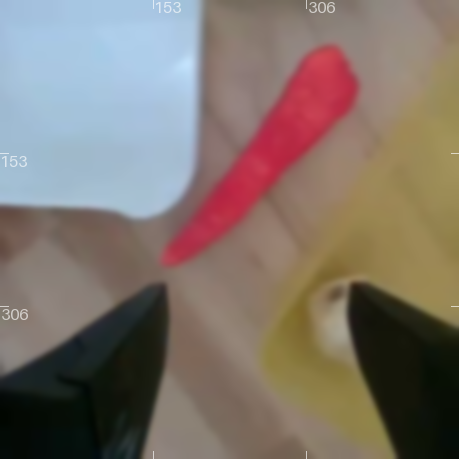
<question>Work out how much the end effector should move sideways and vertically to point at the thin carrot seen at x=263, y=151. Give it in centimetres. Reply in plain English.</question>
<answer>1.3 centimeters to the right and 1.9 centimeters up in the gripper frame.</answer>
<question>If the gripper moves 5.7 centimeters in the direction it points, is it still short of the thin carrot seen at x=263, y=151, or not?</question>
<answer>yes</answer>
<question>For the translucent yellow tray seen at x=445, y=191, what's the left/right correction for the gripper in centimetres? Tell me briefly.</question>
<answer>That's 12.1 centimeters to the right.</answer>
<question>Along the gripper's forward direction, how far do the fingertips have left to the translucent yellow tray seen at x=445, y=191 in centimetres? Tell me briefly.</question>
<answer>Around 13.6 centimeters forward.</answer>
